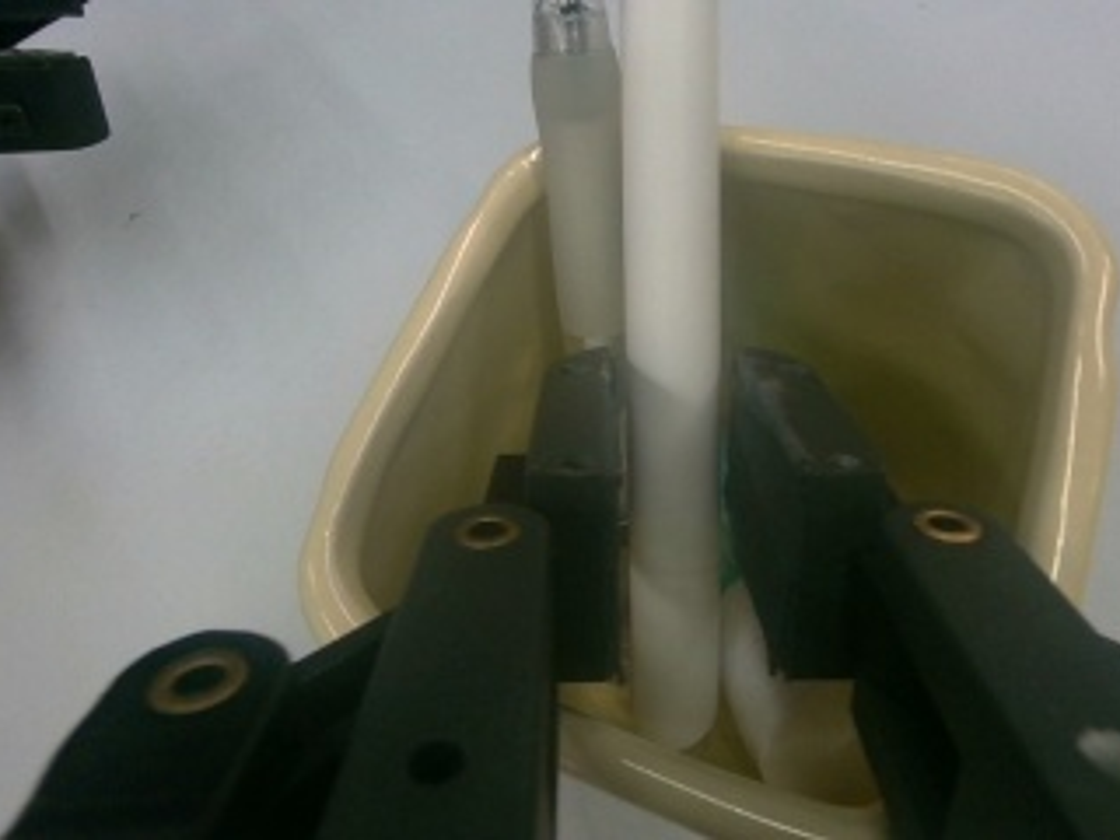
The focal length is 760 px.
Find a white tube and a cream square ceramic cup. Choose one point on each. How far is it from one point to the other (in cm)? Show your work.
White tube: pixel (673, 323), depth ≈ 9.7 cm
Cream square ceramic cup: pixel (922, 271), depth ≈ 10.5 cm
Difference across the image ≈ 3.6 cm
Depth difference = 10.5 − 9.7 = 0.8 cm
Total distance = √(difference across the image² + depth difference²) = √(3.6² + 0.8²) = 3.7 cm
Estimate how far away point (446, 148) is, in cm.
26.5
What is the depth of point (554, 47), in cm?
9.4
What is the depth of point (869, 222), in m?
0.102
